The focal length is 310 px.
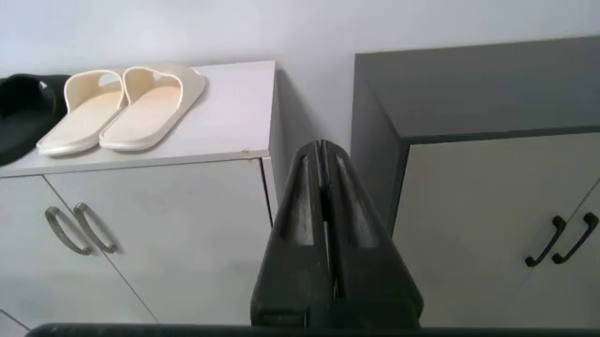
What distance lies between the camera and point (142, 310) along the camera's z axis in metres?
0.758

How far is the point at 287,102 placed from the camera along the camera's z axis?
0.727 meters

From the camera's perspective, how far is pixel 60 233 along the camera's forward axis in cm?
50.5
